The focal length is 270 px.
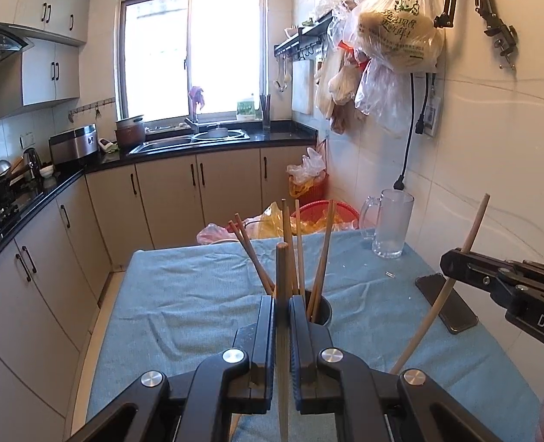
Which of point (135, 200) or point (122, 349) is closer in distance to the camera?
point (122, 349)

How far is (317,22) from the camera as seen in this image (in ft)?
3.098

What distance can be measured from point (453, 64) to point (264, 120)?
1492 mm

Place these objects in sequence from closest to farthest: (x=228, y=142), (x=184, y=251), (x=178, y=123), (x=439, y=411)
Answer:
(x=439, y=411)
(x=184, y=251)
(x=228, y=142)
(x=178, y=123)

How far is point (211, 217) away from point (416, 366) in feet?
4.714

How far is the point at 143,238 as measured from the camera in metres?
1.571

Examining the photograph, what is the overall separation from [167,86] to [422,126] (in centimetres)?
182.8

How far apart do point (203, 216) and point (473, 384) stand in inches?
60.77

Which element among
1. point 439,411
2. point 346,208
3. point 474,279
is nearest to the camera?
point 439,411

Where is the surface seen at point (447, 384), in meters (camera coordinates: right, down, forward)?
(0.267, 0.247, 0.282)

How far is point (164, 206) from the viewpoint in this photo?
150.7 centimetres

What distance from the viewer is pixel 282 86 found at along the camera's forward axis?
1.716m

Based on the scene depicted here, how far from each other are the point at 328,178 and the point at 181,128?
3.784ft

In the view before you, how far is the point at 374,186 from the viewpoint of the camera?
0.967 m

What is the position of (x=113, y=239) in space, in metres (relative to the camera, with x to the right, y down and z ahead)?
(-1.047, 0.109, 1.526)

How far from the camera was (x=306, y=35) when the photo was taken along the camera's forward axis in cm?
114.8

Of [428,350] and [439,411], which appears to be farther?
[428,350]

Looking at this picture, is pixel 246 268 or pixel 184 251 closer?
pixel 246 268

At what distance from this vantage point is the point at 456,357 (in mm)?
322

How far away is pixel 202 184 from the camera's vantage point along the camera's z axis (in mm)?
1501

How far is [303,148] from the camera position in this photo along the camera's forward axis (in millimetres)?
1516

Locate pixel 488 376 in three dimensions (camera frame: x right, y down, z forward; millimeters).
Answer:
(357, 253, 269)

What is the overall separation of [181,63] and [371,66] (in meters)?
1.614
